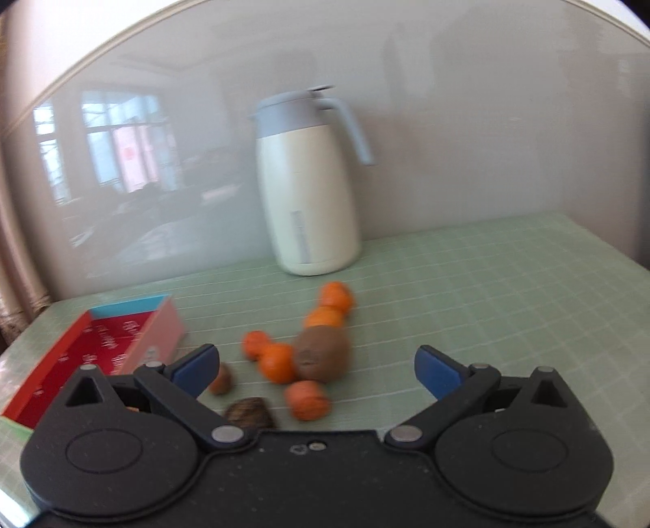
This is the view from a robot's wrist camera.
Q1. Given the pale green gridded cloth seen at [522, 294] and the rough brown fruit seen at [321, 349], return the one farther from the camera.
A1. pale green gridded cloth

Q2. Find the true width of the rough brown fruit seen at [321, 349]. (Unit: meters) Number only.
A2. 0.046

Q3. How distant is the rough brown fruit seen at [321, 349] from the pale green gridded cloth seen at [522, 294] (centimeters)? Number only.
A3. 25.1

